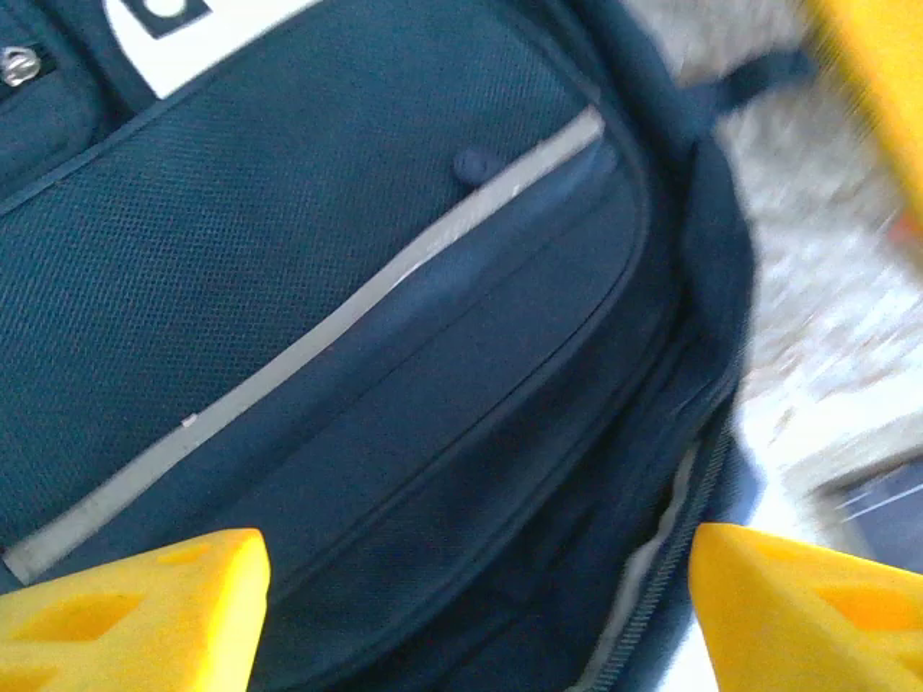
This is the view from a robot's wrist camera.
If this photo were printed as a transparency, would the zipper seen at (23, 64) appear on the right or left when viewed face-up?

left

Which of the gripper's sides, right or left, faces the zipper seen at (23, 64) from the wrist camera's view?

left

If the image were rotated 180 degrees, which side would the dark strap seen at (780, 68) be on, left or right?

left

